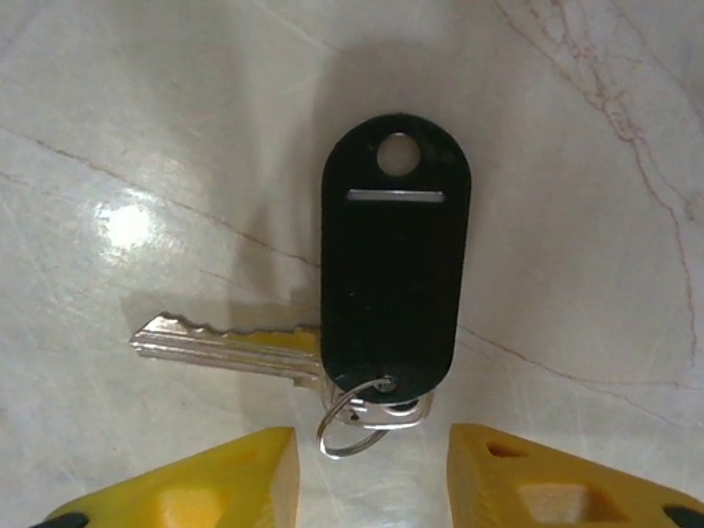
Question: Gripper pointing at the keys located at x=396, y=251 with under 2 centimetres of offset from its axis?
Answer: No

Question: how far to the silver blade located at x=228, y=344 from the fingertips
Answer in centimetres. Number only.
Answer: 3.1

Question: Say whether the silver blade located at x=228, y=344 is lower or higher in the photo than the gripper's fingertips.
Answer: Higher

